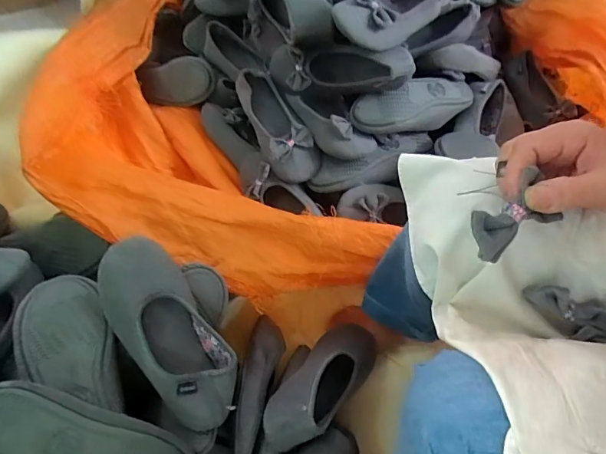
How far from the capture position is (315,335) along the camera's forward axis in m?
0.768

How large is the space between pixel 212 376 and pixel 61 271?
33.9 cm

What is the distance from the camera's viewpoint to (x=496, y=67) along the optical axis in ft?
2.790

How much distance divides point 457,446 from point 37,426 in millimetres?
368

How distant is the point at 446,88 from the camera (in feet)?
2.560

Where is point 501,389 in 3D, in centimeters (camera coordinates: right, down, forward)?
(13.4, 11.0, 28.4)

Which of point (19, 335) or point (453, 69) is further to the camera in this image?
point (453, 69)

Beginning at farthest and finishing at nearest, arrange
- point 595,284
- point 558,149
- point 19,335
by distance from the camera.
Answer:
point 19,335
point 595,284
point 558,149

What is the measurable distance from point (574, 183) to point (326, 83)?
51.4 cm

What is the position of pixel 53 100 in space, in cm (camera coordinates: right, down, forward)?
(-41.9, -21.3, 73.4)

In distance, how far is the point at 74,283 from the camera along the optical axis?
55.0 centimetres

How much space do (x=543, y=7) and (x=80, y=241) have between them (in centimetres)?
106.2

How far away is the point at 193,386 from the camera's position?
503 millimetres

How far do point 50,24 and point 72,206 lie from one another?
818mm

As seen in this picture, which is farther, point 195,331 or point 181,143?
point 181,143

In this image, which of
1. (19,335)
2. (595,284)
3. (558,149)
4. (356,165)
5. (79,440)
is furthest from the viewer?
(356,165)

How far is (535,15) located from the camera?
3.124 ft

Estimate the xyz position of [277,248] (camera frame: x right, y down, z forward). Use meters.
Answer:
(-0.038, 0.031, 0.636)

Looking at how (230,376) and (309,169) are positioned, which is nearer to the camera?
(230,376)

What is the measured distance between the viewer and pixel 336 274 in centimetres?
63.4

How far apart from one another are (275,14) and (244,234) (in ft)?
1.476

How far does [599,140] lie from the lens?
1.006ft

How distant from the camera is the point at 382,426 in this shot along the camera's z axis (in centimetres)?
72.6
